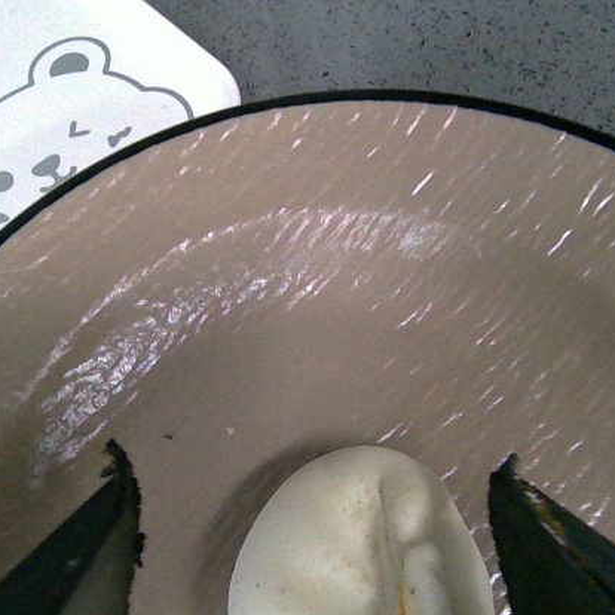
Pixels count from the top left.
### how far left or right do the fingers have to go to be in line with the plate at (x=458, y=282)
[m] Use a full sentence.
The TCP must translate sideways to align with the plate at (x=458, y=282), by 0.042 metres to the right.

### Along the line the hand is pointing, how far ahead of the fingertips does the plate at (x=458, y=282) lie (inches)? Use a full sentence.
Only counting the approach direction, the plate at (x=458, y=282) is forward of the fingertip plane by 2.4 inches.

